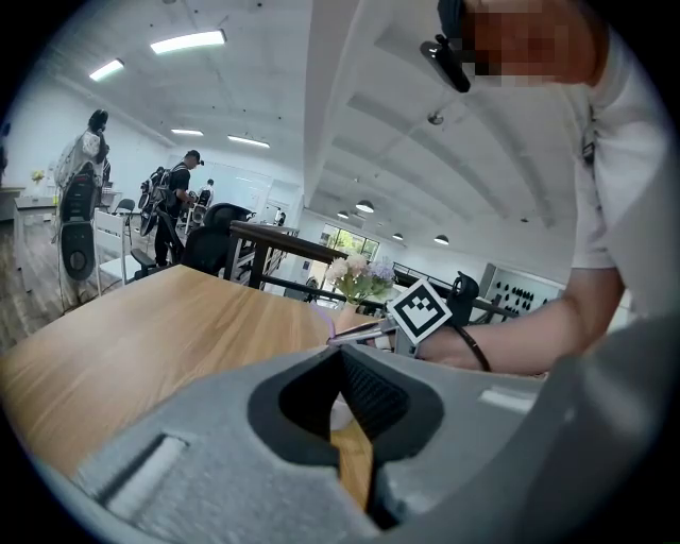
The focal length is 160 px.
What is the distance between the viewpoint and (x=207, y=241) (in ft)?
2.348

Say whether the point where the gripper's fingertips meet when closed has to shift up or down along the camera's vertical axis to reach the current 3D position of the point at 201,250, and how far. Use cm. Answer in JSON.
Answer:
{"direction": "up", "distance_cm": 15.2}

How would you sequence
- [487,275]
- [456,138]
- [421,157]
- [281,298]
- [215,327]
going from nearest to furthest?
[215,327], [281,298], [456,138], [421,157], [487,275]

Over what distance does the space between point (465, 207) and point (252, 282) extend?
263.21 inches

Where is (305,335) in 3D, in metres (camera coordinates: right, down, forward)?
(-0.114, 0.224, 0.506)

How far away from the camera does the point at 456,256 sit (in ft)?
19.794

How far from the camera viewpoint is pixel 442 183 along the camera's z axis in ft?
13.142

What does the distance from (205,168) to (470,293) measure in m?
7.073

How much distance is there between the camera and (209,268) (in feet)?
2.646

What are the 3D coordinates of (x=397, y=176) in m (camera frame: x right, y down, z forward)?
(1.852, -2.913, 4.506)

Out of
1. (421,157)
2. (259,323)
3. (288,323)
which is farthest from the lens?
(421,157)

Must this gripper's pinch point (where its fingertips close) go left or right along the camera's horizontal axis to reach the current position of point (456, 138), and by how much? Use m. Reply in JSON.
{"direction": "right", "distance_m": 2.315}

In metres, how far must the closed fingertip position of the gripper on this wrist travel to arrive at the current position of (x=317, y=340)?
0.440

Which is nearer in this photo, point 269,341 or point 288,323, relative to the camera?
point 269,341

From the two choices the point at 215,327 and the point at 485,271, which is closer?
the point at 215,327

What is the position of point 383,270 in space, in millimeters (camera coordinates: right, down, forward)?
(135, 6, 485)

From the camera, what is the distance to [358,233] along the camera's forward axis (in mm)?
7050

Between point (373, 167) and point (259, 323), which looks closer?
point (259, 323)

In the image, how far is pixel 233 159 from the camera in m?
4.198

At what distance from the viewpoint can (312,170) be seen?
9.170ft

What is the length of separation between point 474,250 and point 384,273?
709.1 centimetres

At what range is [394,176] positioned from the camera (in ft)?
14.974

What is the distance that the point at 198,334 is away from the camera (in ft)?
1.027

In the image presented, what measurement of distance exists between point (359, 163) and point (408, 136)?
1953mm

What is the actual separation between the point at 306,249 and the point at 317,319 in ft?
1.165

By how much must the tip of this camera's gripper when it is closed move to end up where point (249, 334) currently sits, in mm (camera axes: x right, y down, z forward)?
(-268, 137, 296)

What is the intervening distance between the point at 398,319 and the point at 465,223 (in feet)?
24.710
